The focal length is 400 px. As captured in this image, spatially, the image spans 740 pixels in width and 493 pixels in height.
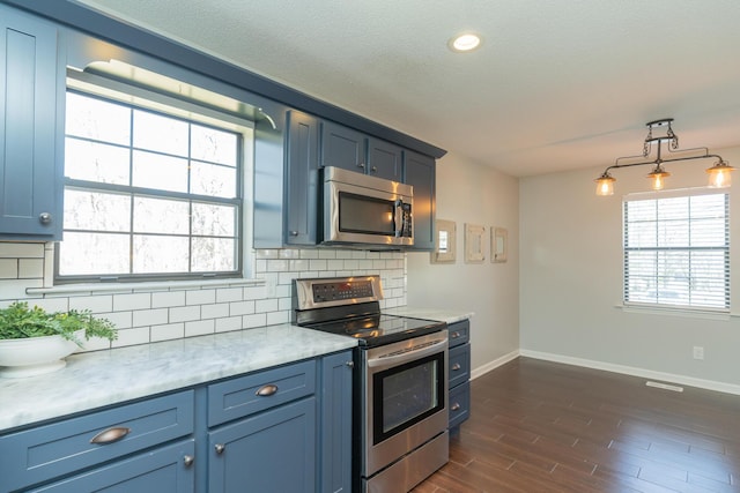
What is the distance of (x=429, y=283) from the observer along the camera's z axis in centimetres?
388

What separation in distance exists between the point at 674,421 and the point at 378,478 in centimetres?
271

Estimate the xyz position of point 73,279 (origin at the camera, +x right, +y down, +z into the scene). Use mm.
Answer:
(-1366, 154, 1830)

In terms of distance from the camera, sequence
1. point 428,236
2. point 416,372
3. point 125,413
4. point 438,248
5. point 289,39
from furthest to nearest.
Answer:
point 438,248
point 428,236
point 416,372
point 289,39
point 125,413

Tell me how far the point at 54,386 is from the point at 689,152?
17.6ft

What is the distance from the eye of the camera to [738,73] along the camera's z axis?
2.36m

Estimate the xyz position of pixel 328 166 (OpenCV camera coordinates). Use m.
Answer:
(-0.25, -0.48, 2.39)

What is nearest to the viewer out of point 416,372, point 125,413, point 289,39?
point 125,413

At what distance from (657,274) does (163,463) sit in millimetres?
5075

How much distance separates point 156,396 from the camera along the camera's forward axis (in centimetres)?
137

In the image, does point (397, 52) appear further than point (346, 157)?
No

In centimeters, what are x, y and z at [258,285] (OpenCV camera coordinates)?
(-68, 24, 241)

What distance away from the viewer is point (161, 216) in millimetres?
2158

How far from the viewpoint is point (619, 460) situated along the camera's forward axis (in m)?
2.67

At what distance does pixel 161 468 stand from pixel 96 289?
87 cm

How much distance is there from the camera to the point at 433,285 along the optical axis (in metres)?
3.92

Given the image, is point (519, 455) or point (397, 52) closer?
point (397, 52)

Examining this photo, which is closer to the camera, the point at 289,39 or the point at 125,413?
the point at 125,413

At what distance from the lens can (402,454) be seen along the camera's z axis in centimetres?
230

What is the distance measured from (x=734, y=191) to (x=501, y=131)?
2.64m

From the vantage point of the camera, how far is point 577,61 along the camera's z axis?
2230 mm

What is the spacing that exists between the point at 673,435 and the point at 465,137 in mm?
2902

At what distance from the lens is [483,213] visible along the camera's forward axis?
187 inches
